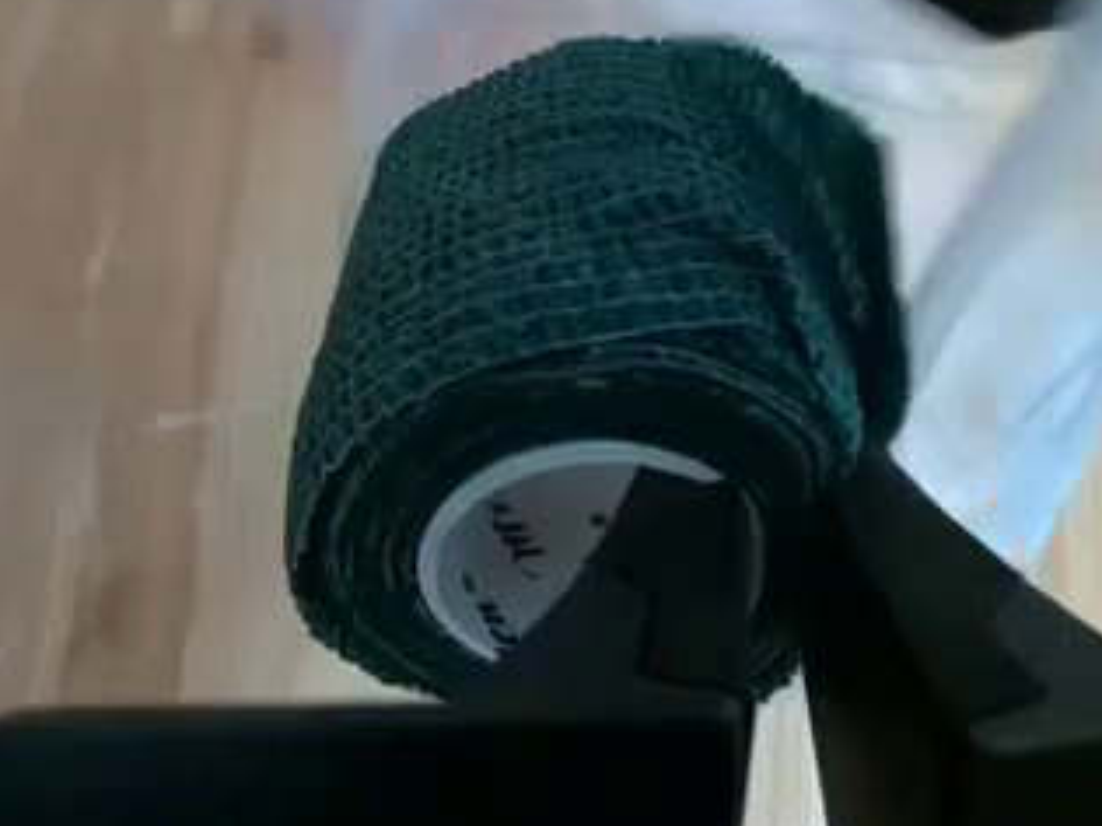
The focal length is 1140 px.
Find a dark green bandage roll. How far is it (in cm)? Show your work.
Position in the image: (617, 267)
Edges: (294, 440), (887, 238)
Size in pixels = sqrt((887 - 294)^2 + (440 - 238)^2) = 626 px
Real size ≈ 5.4 cm
Depth = focal length * real size / size in pixels = 1140 * 5.4 / 626 = 9.8 cm
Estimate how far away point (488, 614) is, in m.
0.099
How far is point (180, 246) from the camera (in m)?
0.158
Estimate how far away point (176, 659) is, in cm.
14.8
